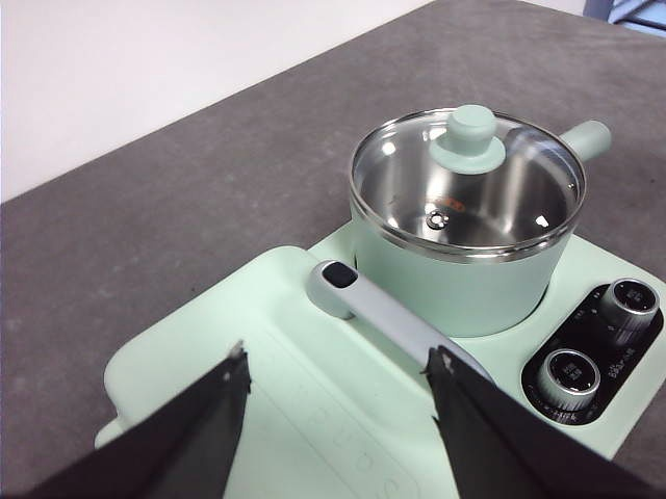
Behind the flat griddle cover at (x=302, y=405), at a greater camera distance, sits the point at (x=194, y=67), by 37.9 centimeters.
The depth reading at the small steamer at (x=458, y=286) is 29.6 centimeters.
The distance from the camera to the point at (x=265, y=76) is 74.8 centimeters.
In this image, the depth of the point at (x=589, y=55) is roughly 73.4 centimeters.
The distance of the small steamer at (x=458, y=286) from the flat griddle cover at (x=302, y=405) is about 12.0 centimeters.
